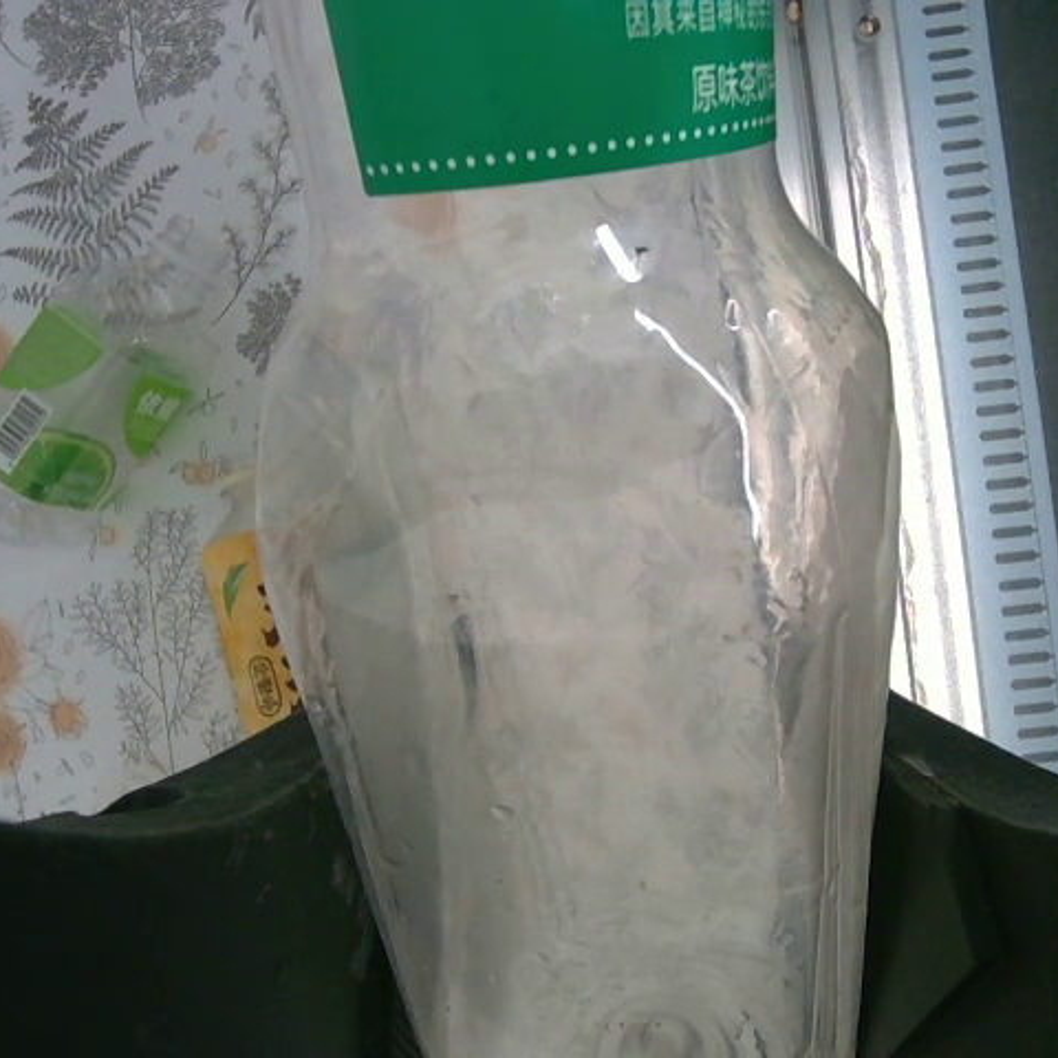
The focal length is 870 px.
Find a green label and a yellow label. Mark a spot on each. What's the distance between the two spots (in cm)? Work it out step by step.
Green label: at (490, 93), depth ~ 5.6 cm
Yellow label: at (261, 671), depth ~ 34.4 cm
Gap in the image plane ~ 15.9 cm
Depth gap = 34.4 - 5.6 = 28.8 cm
Total distance = sqrt(gap in the image plane**2 + depth gap**2) = sqrt(15.9**2 + 28.8**2) = 32.9 cm
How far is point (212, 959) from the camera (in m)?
0.06
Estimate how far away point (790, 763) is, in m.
0.07
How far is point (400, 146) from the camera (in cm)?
5.9
